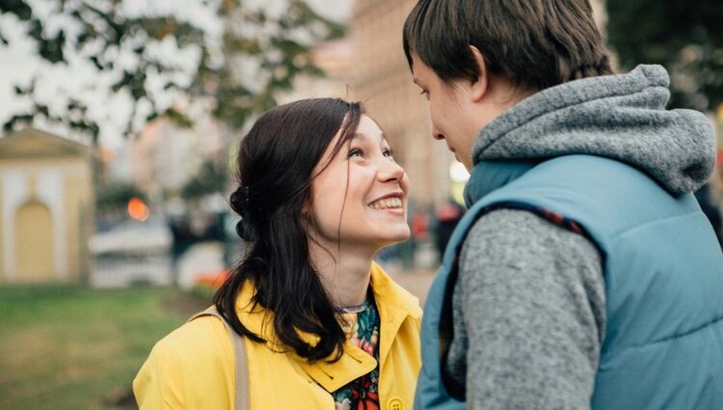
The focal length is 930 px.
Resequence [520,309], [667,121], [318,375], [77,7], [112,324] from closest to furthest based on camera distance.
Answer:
[520,309], [667,121], [318,375], [77,7], [112,324]

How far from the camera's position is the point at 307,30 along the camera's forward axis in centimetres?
887

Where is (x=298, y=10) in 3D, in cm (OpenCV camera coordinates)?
(-59, -182, 866)

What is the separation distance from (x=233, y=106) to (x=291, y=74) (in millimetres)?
569

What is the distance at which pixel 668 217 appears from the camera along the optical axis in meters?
1.57

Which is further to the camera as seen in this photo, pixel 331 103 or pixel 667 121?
pixel 331 103

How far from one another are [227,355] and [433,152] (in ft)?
192

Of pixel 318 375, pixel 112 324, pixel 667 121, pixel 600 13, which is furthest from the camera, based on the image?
pixel 600 13

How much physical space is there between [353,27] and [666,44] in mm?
59698

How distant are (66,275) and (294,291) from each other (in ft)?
63.1

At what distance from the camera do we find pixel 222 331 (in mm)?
2387

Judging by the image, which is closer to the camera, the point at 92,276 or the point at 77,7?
the point at 77,7

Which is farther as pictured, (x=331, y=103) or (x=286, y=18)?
(x=286, y=18)

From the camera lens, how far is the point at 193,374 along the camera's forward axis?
7.46ft

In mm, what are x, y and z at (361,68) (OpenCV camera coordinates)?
(40, -11273, 76250)

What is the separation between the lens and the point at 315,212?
2.66 meters

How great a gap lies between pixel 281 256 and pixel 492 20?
121 centimetres

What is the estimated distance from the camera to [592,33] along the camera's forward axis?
1.72m

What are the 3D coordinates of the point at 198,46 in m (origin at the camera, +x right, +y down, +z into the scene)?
(-1.26, -1.22, 7.14)

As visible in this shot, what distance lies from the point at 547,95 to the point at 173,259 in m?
20.6

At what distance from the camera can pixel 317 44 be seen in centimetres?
1018

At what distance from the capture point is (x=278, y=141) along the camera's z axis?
267 centimetres

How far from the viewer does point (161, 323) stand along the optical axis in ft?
42.9
